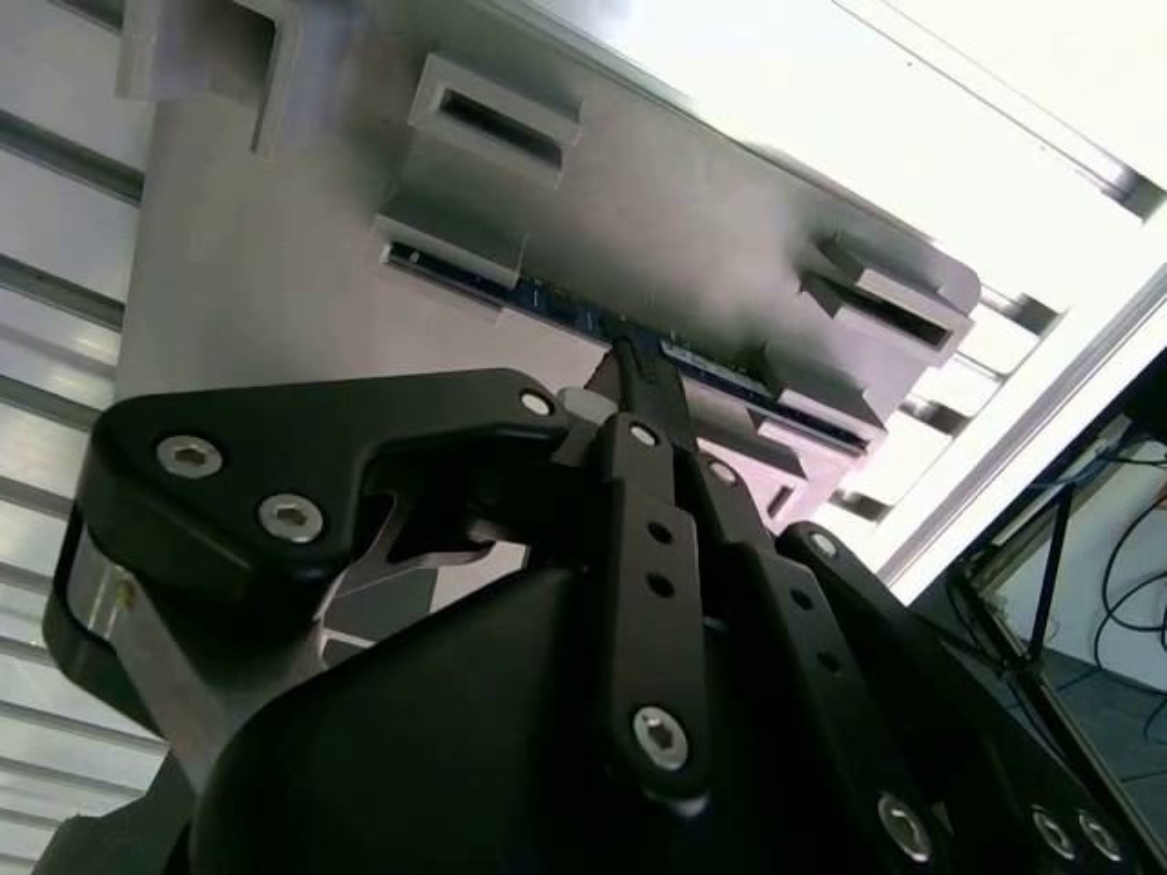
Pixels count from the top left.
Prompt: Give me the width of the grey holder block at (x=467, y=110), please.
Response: The true width of the grey holder block at (x=467, y=110) is 0.6 inches.

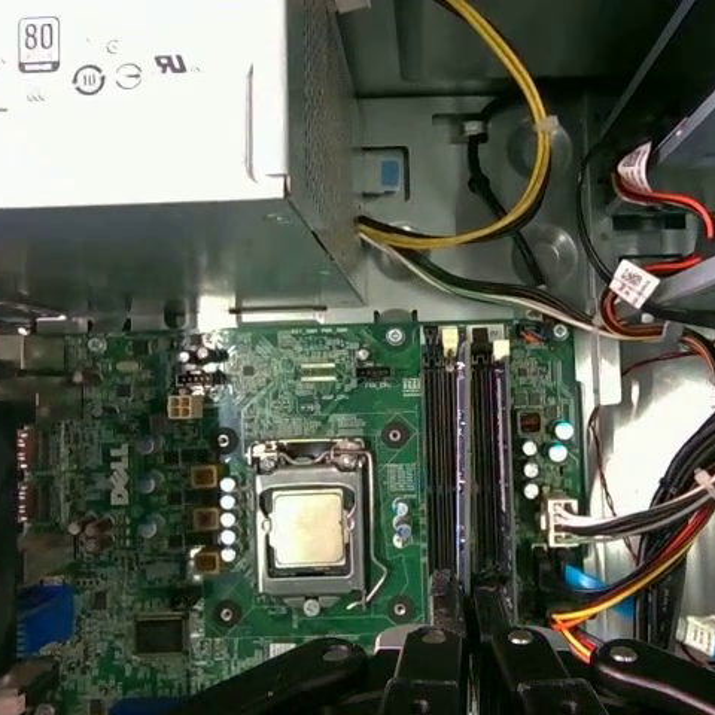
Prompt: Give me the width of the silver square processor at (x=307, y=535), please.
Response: The true width of the silver square processor at (x=307, y=535) is 1.2 inches.

